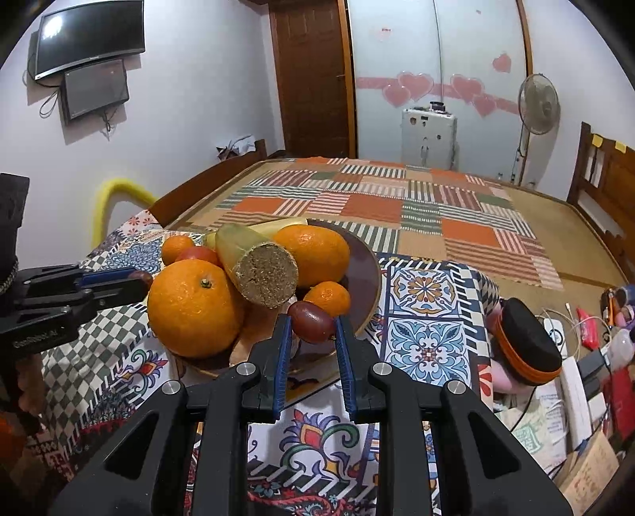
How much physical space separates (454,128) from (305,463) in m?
1.76

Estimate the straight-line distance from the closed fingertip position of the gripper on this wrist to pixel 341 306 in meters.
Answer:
0.03

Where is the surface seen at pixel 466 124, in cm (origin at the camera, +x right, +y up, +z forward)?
(122.2, 108.9, 140.0)

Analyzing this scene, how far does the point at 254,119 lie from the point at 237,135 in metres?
0.37

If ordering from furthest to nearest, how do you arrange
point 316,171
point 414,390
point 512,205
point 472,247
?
point 316,171 → point 512,205 → point 472,247 → point 414,390

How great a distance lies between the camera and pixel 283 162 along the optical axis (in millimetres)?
1262

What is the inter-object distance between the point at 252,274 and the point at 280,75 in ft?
9.62

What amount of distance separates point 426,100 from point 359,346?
2.06 m

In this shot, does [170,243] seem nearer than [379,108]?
Yes

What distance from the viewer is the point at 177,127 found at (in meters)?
1.31

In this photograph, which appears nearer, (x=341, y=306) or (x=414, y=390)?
(x=414, y=390)

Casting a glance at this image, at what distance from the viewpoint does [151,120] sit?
3.592 ft

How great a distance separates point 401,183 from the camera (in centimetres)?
88.8

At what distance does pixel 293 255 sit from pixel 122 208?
1.42 m

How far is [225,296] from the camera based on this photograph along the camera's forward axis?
0.14 metres

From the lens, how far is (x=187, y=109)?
1.35 meters

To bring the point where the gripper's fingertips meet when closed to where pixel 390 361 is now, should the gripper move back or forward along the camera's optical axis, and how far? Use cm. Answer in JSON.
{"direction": "forward", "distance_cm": 2.7}

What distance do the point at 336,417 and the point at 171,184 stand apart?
1.72 metres

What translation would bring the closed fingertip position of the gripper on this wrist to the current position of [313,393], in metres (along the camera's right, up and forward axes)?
(0.001, -0.048, 0.014)

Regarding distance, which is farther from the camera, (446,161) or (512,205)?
(446,161)

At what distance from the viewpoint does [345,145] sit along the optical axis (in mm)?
2449

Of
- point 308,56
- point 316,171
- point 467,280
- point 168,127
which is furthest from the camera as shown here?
point 308,56

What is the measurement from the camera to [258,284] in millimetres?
124

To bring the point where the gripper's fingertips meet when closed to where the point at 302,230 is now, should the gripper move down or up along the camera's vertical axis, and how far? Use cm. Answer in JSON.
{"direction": "up", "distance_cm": 6.1}

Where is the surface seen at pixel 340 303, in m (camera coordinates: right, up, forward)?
(0.019, -0.026, 0.153)

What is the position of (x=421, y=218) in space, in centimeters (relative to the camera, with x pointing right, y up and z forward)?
(33.3, 13.6, 67.5)

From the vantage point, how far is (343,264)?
6.91 inches
